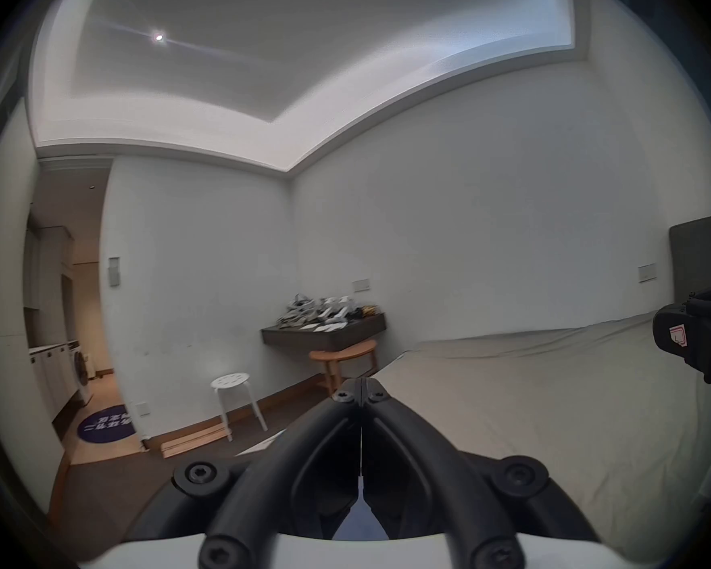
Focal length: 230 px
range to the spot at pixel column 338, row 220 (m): 2.06
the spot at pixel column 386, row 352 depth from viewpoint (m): 1.87
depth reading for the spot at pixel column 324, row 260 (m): 2.21
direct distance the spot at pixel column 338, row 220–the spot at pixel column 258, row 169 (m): 1.06
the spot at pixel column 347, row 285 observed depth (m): 2.06
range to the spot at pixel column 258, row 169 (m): 2.09
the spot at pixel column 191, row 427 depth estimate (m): 1.29
